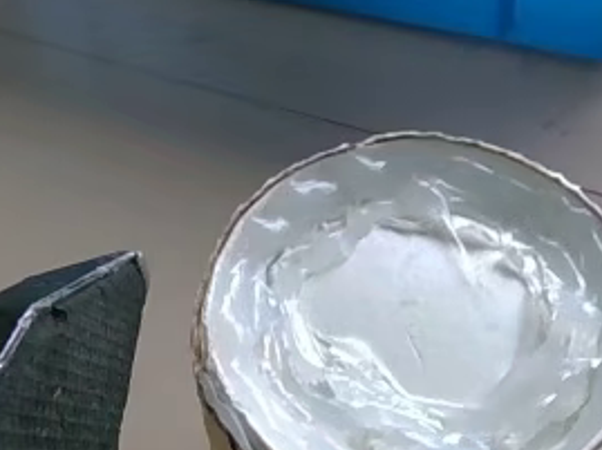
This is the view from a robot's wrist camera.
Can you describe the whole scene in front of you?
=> A round, pale container with shiny, wrinkled clear plastic inside it takes up much of the right side of the view. It rests on a smooth greyish-beige surface with a thin dark line running across it. A dark, ridged gripper finger pokes in at the lower left, and something bright blue is at the top right.
What depth does the camera see the spot at (90, 330) at in inches?
=> 3.5 inches.
Which one is deeper in the image, the spot at (419, 357) or the spot at (148, 39)?
=> The spot at (148, 39).
Between the point located at (428, 428) and the spot at (540, 133), which is nearer the lens?
=> The point located at (428, 428).
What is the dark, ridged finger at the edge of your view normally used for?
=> It is normally used for gripping and holding objects.
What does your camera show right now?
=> A round container lined with clear, crinkled plastic sits on a greyish-beige surface, with a dark gripper finger at the lower left.
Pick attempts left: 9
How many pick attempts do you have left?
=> I have 9 pick attempts left.
